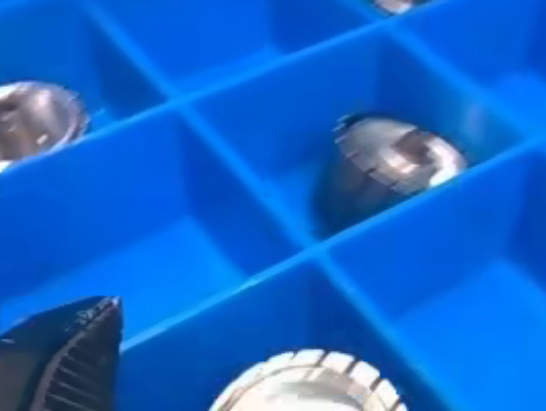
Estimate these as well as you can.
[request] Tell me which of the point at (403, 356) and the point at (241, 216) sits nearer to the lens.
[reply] point at (403, 356)
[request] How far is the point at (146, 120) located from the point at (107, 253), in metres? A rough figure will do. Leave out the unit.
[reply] 0.04
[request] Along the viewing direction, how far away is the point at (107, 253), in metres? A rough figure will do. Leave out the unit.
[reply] 0.19
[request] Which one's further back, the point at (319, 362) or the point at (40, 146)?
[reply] point at (40, 146)
